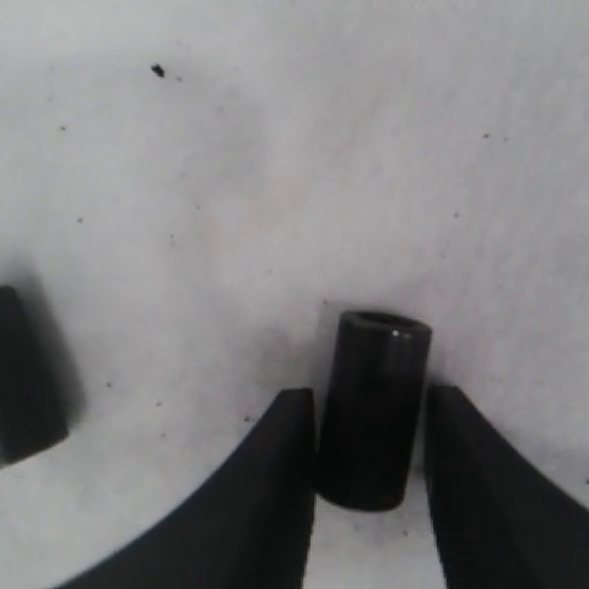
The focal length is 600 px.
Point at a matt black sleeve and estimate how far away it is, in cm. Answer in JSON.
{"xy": [376, 406], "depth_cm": 10.6}
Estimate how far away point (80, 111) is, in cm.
12.7
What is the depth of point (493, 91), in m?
0.124
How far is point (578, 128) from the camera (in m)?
0.123
